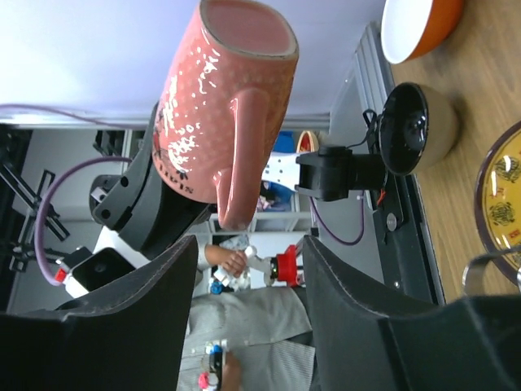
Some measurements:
Prompt: Would the gripper still be short of the yellow patterned plate located at (498, 187) after advancing 30 centimetres in the direction it points? Answer in JSON.
Response: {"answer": false}

Prompt: What is the lateral distance, with direction, from the gripper tips to the yellow patterned plate located at (498, 187)? I need it in centimeters. Answer in JSON. Count left as positive.
Response: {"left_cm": -23.7}

Prompt: What about the pink mug located at (223, 106), within 3 centimetres of the jaw tips? Answer in JSON.
Response: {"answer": false}

